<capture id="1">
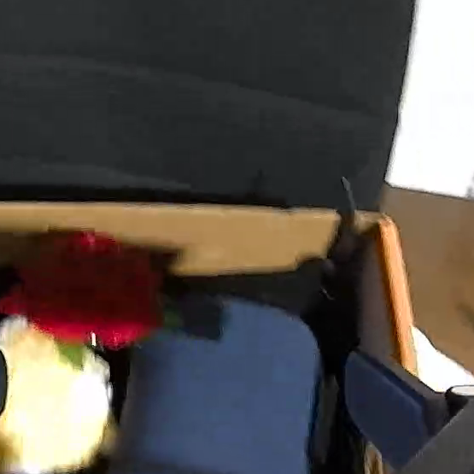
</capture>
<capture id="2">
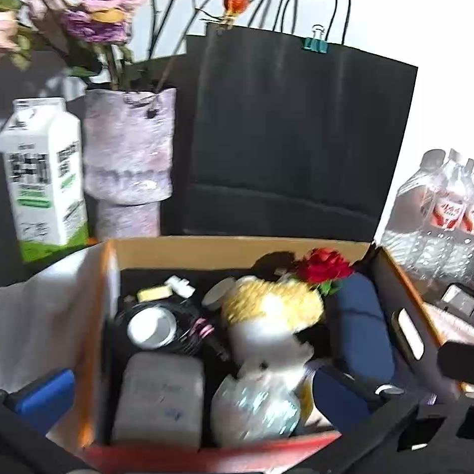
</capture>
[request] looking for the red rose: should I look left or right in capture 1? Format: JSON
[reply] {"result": "left"}
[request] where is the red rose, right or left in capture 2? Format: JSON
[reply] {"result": "right"}
